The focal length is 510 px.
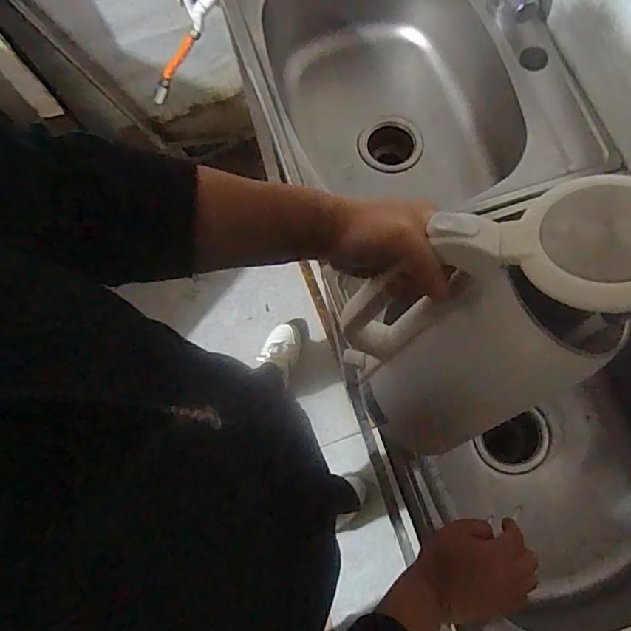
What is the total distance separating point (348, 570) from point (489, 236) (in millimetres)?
1016

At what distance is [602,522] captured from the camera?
626 mm

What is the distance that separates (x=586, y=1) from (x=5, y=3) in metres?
1.007

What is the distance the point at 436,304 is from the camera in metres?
0.420

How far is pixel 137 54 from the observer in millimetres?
1283

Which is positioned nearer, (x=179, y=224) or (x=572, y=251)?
(x=572, y=251)

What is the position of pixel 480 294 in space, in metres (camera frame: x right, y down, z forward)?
(0.130, -0.016, 0.388)

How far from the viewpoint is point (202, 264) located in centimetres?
41.0

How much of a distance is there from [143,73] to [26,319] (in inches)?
42.58

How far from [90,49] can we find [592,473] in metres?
1.281

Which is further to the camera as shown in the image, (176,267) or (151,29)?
(151,29)

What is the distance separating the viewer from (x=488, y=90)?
858mm

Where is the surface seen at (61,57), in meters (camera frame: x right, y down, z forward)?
(-0.503, -0.521, 1.184)

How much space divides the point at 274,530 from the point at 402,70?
0.768 m

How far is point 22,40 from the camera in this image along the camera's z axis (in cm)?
112.5

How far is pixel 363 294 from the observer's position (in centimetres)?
44.7

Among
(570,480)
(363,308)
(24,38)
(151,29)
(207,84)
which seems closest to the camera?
(363,308)

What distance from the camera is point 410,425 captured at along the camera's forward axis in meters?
0.518

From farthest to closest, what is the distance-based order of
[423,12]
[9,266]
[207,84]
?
[207,84] > [423,12] > [9,266]

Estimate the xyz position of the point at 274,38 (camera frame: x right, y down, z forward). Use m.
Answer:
(-0.055, -0.432, 0.862)

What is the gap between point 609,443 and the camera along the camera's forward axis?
26.80 inches

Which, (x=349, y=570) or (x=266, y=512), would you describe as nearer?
(x=266, y=512)

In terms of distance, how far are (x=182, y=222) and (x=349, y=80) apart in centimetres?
64.5
